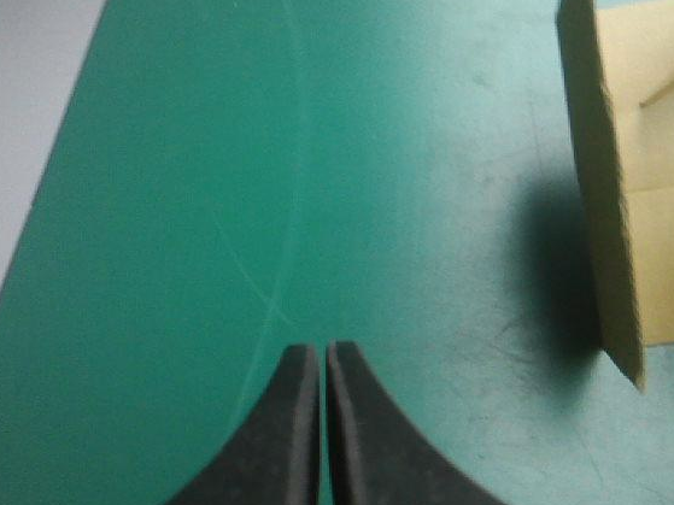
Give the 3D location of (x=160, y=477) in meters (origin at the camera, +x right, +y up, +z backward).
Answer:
(-0.096, -0.122, -0.328)

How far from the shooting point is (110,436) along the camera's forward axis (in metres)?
0.342

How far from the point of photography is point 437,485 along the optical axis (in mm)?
71

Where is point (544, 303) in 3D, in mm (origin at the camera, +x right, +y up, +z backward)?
(113, -28, -334)

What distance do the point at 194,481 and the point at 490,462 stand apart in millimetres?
262

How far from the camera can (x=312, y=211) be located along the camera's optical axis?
1.251ft

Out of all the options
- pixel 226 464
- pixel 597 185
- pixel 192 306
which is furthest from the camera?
pixel 192 306

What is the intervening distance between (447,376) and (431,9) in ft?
0.881

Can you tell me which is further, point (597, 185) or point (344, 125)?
point (344, 125)

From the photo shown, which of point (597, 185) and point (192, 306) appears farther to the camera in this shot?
point (192, 306)

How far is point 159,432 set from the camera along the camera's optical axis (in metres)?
0.338

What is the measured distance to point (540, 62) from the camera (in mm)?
399

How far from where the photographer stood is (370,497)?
0.069 metres

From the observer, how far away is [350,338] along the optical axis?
0.343m

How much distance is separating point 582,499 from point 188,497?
0.901 ft

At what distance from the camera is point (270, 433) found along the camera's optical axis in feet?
0.276

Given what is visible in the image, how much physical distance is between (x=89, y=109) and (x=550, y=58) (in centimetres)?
33.9

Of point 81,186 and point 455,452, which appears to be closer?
point 455,452

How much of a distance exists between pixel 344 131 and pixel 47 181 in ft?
0.731

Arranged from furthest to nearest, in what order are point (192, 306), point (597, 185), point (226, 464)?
point (192, 306) > point (597, 185) > point (226, 464)

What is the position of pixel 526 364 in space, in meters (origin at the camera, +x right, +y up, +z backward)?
(0.099, -0.059, -0.322)

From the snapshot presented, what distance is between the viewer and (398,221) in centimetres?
36.8

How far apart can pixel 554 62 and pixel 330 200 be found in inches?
6.85
